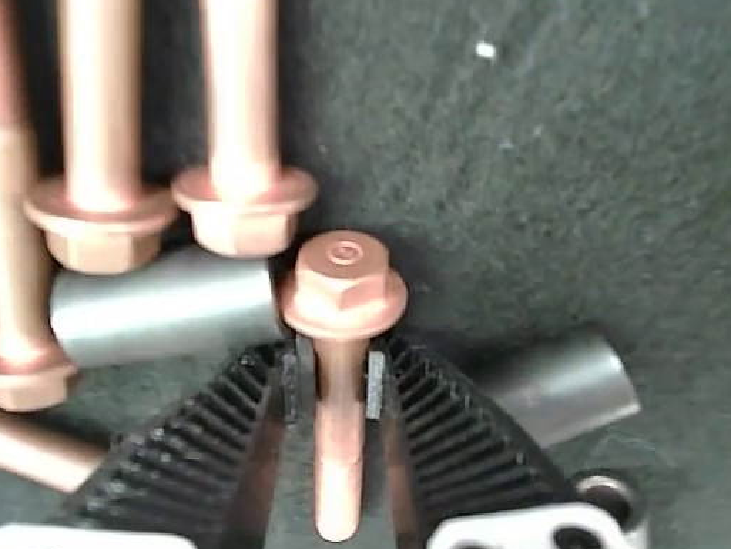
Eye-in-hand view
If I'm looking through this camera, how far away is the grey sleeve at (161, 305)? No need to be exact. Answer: Estimated at 0.12 metres.
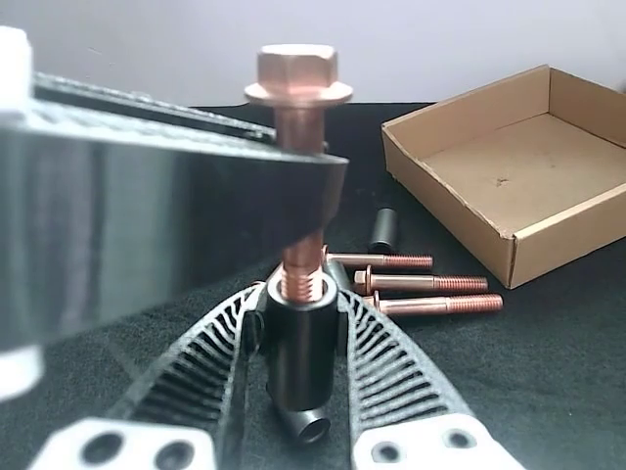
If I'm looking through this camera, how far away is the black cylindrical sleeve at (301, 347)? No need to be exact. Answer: Estimated at 0.12 metres.
